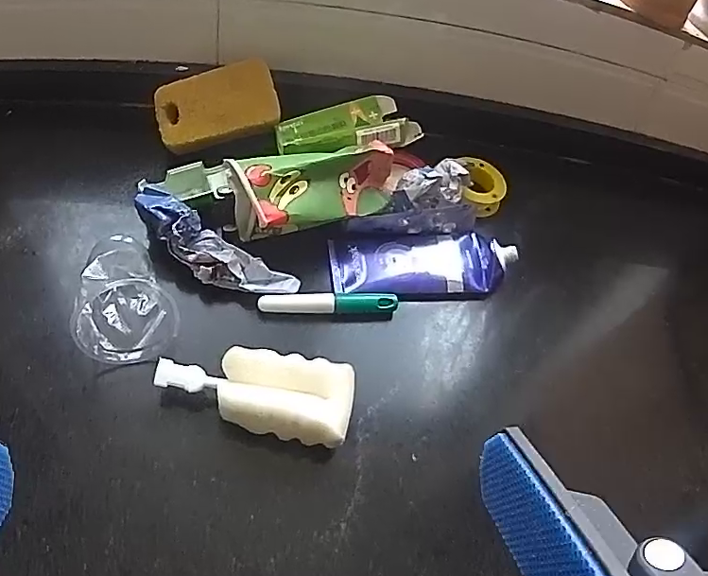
Q1. Checking: how far is the yellow sponge at (217,105) from my camera right now?
A) 0.460 m B) 0.298 m
A1. A

Q2. Ranking the purple tube at (419,268) and the yellow tape roll at (482,185) by distance from the camera, which comes out farther?
A) the yellow tape roll B) the purple tube
A2. A

Q3. Which is more close to camera, pixel (337,544) or the green-capped marker at (329,305)?
A) the green-capped marker at (329,305) B) pixel (337,544)
A3. B

Q4. For this photo, is pixel (292,392) or the green cartoon carton at (305,200) closer to the camera?
A) pixel (292,392) B) the green cartoon carton at (305,200)
A4. A

Q5. How far into the scene is pixel (383,0), counting from the camera?
A) 1.030 m B) 0.448 m C) 0.296 m D) 0.679 m
A5. B

Q6. At what distance from the camera does pixel (134,552) appear?
A) 0.438 m B) 0.134 m C) 0.198 m D) 0.295 m
A6. D

